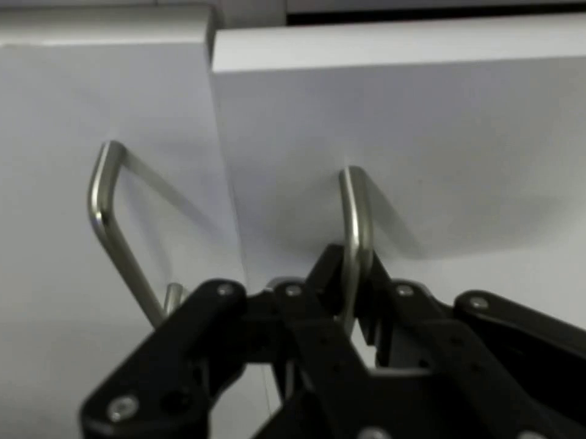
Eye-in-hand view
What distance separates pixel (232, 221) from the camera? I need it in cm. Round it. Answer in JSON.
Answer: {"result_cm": 18}
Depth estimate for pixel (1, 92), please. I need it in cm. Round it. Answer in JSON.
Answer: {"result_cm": 14}
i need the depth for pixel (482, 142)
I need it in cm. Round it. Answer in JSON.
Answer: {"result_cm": 15}
